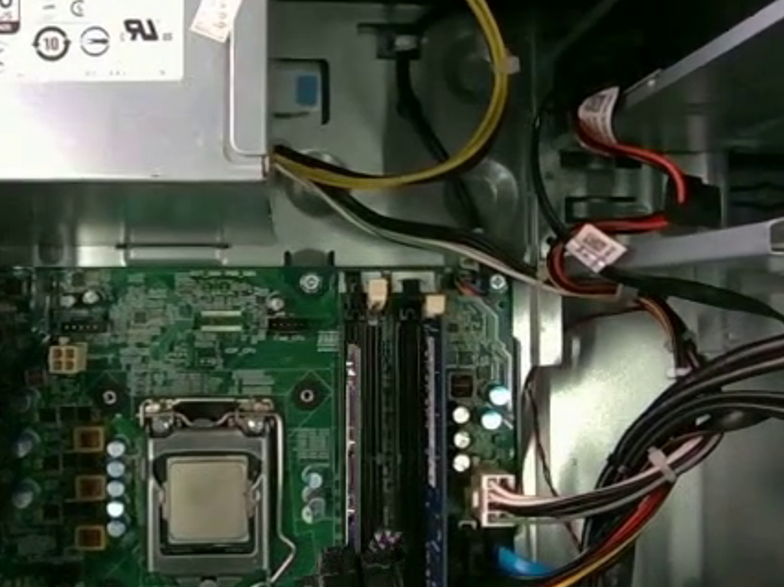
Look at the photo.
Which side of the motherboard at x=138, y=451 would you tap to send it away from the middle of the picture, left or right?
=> right
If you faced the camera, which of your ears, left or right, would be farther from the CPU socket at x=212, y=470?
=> left
